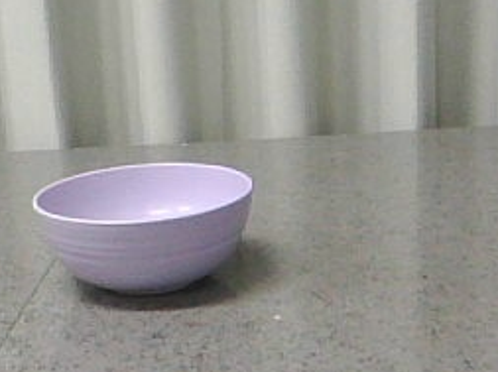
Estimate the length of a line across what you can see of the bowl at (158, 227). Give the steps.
True span ≈ 11.2 cm
Edges: (44, 227), (243, 227)
Span in pixels = 243 − 44 = 199 px
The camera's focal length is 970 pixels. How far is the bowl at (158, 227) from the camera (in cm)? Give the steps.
Distance from the camera = focal length × true span / span in pixels = 970 × 11.2 / 199 = 54.6 cm
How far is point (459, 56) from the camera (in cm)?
100.2
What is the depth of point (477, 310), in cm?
52.3
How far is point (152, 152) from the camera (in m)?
0.952
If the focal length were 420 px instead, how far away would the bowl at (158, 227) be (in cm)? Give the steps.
Distance from the camera = focal length × true span / span in pixels = 420 × 11.2 / 199 = 23.6 cm
